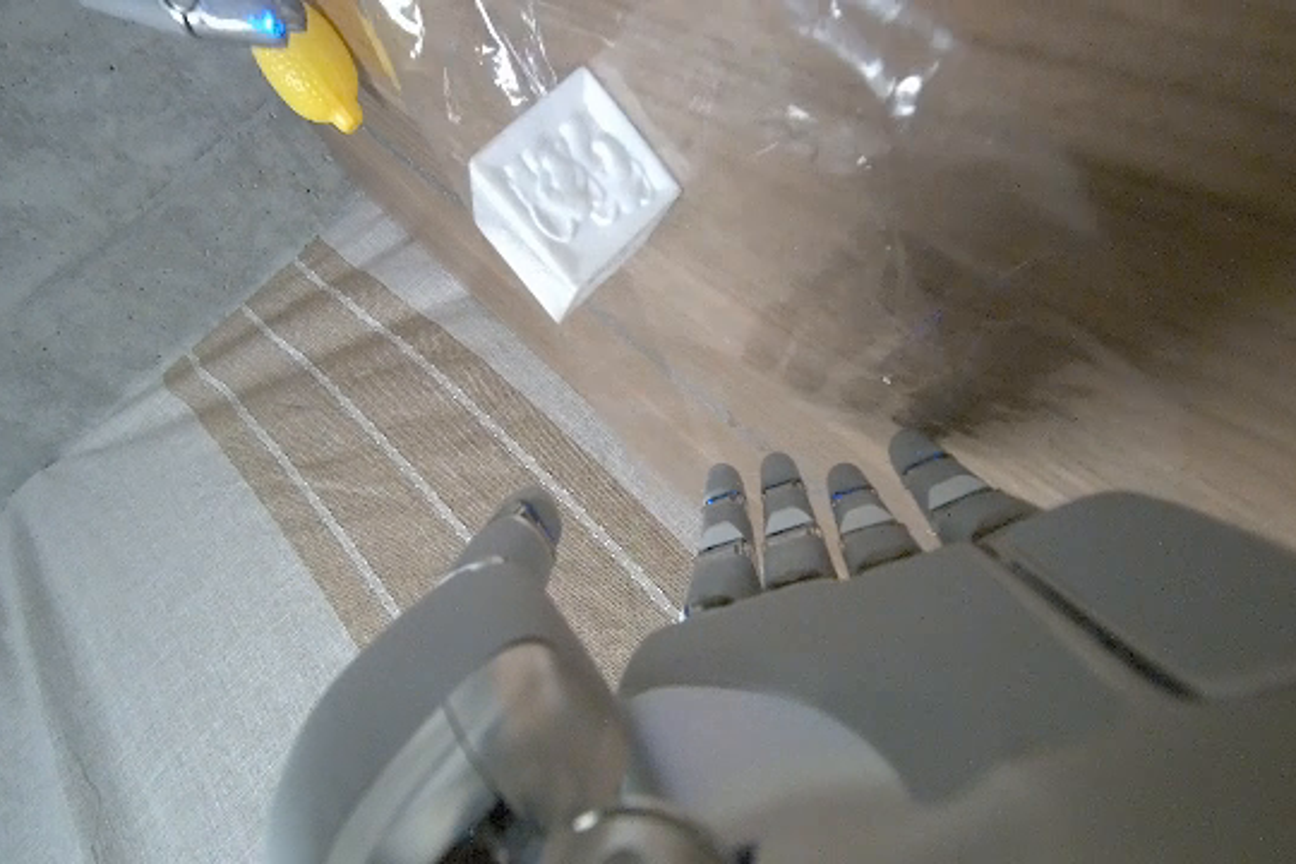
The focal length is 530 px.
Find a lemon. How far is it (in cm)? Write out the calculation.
Pixel: (308, 68)
Endpoints: (287, 102), (350, 53)
Size in the image = √((350 − 287)² + (102 − 53)²) = 80 px
Actual size ≈ 5.4 cm
Distance = focal length × actual size ÷ size in the image = 530 × 5.4 ÷ 80 = 35.8 cm
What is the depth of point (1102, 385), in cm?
12.0
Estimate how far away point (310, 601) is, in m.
0.603
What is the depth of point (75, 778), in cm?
58.7
